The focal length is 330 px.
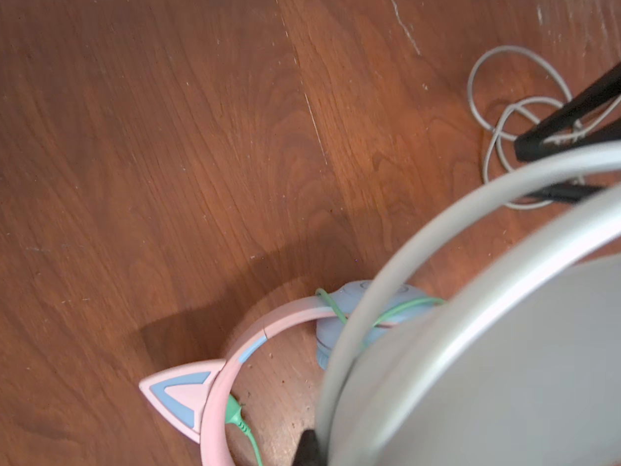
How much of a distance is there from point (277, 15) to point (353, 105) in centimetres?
8.4

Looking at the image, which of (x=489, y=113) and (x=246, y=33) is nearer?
(x=246, y=33)

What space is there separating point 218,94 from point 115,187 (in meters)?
0.094

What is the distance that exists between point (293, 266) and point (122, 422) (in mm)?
155

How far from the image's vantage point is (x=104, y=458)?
0.752 feet

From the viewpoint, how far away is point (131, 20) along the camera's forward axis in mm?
242

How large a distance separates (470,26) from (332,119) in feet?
0.508

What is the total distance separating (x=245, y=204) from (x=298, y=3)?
15.1cm

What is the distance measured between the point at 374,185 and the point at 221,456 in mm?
213

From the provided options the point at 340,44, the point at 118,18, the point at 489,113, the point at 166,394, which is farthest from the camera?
the point at 489,113

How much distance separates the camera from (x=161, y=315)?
23.9cm

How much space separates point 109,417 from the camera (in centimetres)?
23.1

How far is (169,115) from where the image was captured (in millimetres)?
245

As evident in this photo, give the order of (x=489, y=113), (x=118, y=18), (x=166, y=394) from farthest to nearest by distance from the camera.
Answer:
1. (x=489, y=113)
2. (x=118, y=18)
3. (x=166, y=394)

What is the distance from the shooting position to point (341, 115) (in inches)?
10.64

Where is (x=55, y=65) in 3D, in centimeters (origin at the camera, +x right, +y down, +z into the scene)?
(-16.4, -10.1, 23.2)

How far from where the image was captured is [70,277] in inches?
9.02

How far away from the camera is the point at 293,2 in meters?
0.265

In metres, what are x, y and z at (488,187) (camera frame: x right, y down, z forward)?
(0.044, -0.010, 0.081)

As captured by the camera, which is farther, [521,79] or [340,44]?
[521,79]

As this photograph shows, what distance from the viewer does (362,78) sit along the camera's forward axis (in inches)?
10.82

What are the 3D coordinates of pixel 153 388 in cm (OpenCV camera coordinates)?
(-9.5, 8.9, 20.6)
